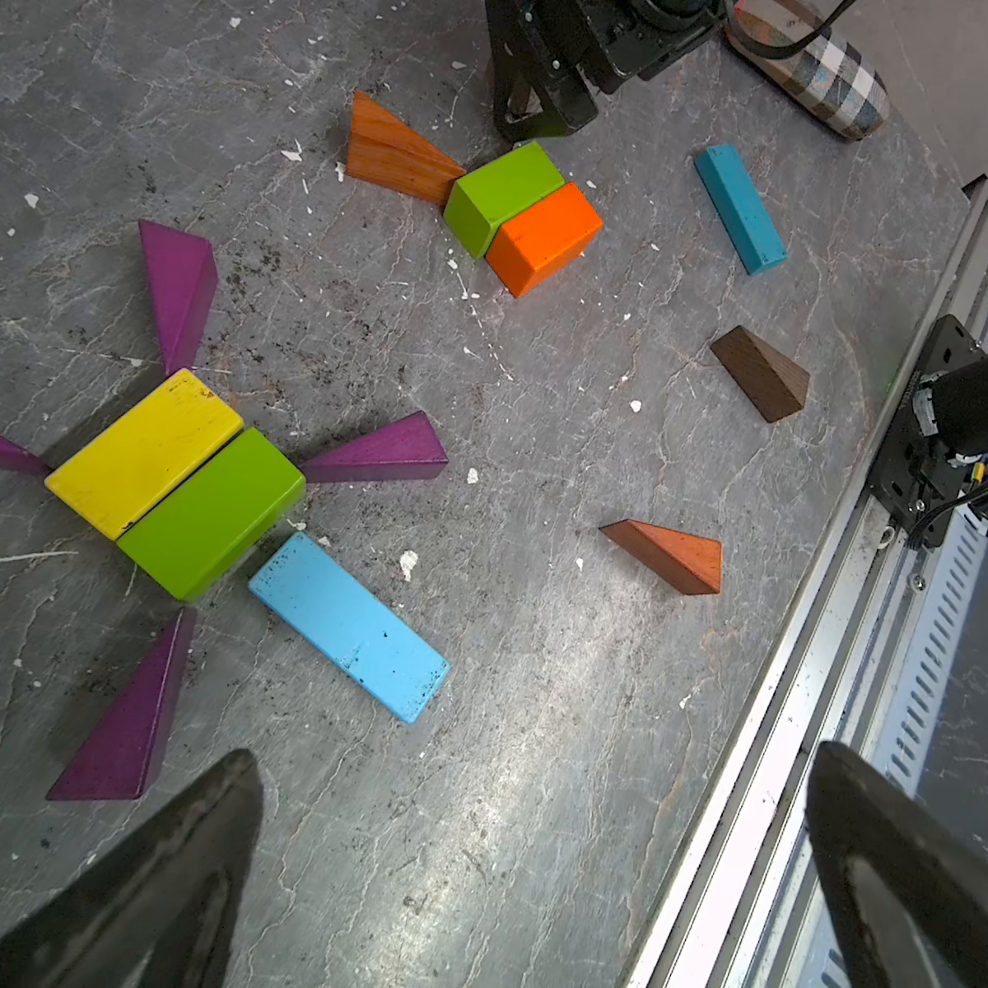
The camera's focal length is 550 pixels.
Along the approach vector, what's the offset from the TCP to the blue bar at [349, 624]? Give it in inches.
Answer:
4.5 in
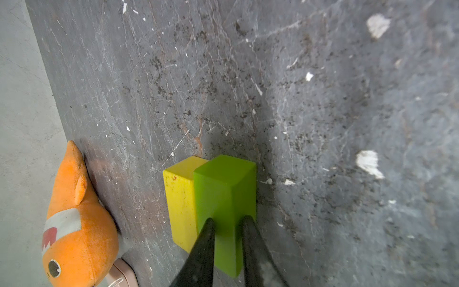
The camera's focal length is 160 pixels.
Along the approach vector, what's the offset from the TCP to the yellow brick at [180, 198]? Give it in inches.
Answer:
0.7 in
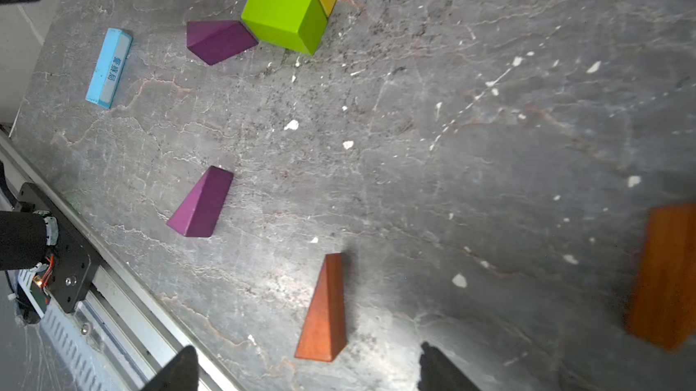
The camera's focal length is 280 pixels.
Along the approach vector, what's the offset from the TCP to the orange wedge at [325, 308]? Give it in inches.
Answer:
2.4 in
